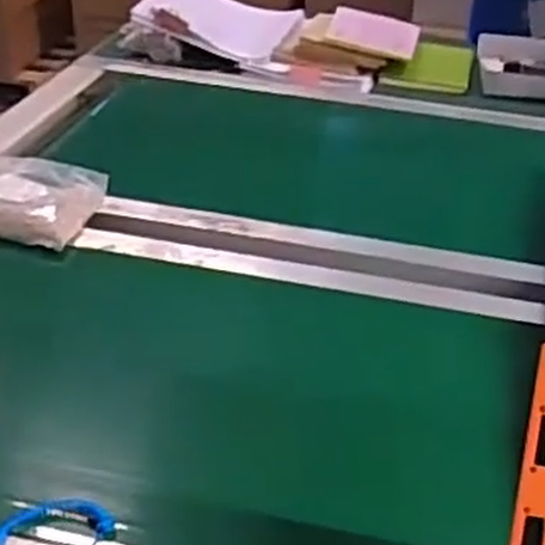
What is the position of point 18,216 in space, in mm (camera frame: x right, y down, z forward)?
(-279, -60, 1034)

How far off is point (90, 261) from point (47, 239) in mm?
54

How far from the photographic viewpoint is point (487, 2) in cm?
247.4

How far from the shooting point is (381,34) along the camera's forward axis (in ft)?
4.953

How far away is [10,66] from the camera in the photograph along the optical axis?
2.791 meters

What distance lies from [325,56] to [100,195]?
1.685 feet

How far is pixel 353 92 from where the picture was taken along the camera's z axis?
4.670ft

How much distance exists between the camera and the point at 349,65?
1439mm

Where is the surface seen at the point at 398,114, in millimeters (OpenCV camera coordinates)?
(196, -244, 1413)

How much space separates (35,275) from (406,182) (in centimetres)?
61.1

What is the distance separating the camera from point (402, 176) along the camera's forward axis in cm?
142.7

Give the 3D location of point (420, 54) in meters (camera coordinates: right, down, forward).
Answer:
(0.238, -0.348, 1.467)

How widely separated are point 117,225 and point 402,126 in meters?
0.540

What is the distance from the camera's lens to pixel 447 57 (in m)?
1.463

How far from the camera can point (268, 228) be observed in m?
1.059

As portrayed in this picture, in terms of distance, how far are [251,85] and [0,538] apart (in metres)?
0.921

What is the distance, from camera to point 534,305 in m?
0.910
